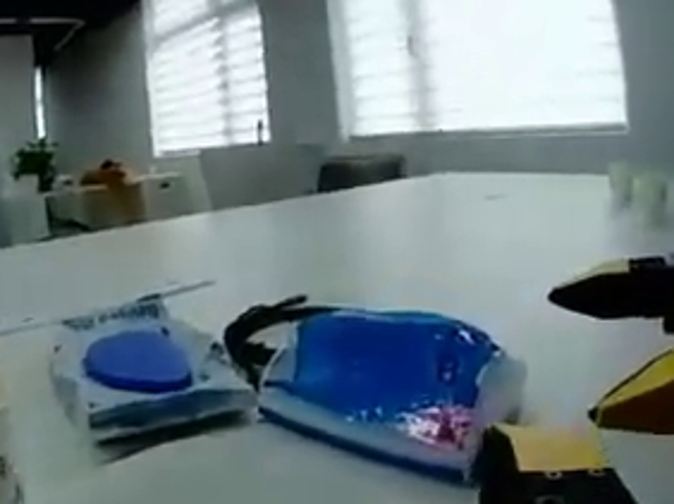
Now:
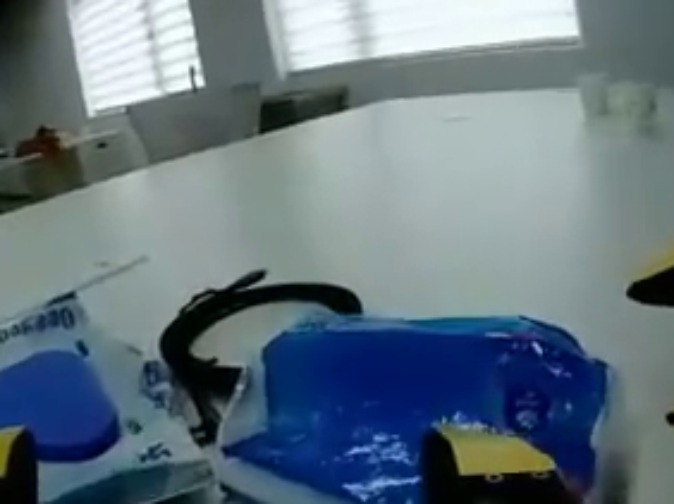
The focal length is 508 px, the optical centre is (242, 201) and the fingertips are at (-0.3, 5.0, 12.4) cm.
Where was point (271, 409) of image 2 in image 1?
[298, 365]
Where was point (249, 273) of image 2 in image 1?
[293, 297]
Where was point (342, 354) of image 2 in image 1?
[346, 331]
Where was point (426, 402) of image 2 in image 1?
[391, 362]
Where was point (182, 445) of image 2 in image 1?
[237, 384]
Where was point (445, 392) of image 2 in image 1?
[405, 357]
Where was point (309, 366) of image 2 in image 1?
[326, 337]
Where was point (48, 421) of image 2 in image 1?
[141, 369]
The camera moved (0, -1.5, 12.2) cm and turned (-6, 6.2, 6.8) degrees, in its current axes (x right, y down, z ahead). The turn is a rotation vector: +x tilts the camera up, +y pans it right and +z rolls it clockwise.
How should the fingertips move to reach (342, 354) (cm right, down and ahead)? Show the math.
In image 1: (346, 331)
Lens distortion: small
With the camera's turn undone = (346, 331) rotated by (6, -6.2, -6.8) degrees = (299, 265)
Disparity in y = 265 - 354 = -89 px
Pixels from centre = 265 - 201 = 64 px
Depth = (focal length · move down - pixels from centre · move ahead) / disparity = (508 · (-1.5) - 64 · 12.2) / (-89) = (-762 - 780.8) / (-89) = -1542.8 / (-89) = 17.3 cm
Right of the camera ≈ 3.6 cm
Down from the camera ≈ 5.5 cm
Offset = (right, down, depth) - fingertips = (3.6, 5.5, 17.3) - (-0.3, 5.0, 12.4) = (3.9, 0.5, 4.9) cm
Between the fingers? no
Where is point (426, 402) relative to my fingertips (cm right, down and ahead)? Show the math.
In image 1: (391, 362)
Lens distortion: noticeable, but triangulation still works here
With the camera's turn undone = (391, 362) rotated by (6, -6.2, -6.8) degrees = (344, 287)
Disparity in y = 287 - 402 = -115 px
Pixels from centre = 287 - 201 = 86 px
Depth = (focal length · move down - pixels from centre · move ahead) / disparity = (508 · (-1.5) - 86 · 12.2) / (-115) = (-762 - 1049.2) / (-115) = -1811.2 / (-115) = 15.7 cm
Right of the camera ≈ 6.4 cm
Down from the camera ≈ 6.9 cm
Offset = (right, down, depth) - fingertips = (6.4, 6.9, 15.7) - (-0.3, 5.0, 12.4) = (6.7, 1.9, 3.3) cm
Between the fingers? no
